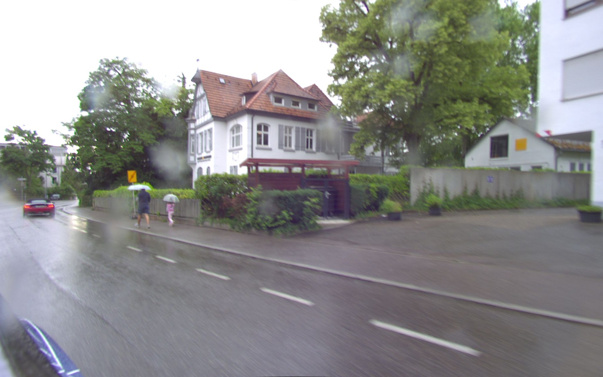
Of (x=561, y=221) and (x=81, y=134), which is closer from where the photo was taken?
(x=561, y=221)

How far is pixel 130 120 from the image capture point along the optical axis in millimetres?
31154

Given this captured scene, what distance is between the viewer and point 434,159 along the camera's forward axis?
2277 cm

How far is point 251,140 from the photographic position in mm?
24812

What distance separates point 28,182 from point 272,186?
7571cm

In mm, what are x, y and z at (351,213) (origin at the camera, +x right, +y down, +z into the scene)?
(2284, 1060, 12973)

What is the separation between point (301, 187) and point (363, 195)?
2.70m

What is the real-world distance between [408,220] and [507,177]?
954cm

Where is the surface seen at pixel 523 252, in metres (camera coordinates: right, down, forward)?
(4.63, 1.29, 6.40)

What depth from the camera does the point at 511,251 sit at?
265 inches

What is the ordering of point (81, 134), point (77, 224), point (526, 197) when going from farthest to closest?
point (81, 134), point (526, 197), point (77, 224)

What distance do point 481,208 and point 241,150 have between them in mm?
17343

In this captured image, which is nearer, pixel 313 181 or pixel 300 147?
pixel 313 181

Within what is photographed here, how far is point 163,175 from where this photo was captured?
36.7 metres

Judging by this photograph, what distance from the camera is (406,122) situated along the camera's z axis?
2384 cm

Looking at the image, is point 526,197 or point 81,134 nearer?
point 526,197

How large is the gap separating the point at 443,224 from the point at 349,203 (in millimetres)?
3672

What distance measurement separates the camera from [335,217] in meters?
12.6

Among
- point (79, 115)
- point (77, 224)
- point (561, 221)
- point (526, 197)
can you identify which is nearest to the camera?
point (561, 221)

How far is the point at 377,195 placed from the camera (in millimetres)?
14743

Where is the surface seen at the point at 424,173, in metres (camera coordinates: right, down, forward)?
(6.55, -0.71, 16.09)

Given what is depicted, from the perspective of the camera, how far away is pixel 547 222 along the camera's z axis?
9743 mm

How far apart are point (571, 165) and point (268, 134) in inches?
980
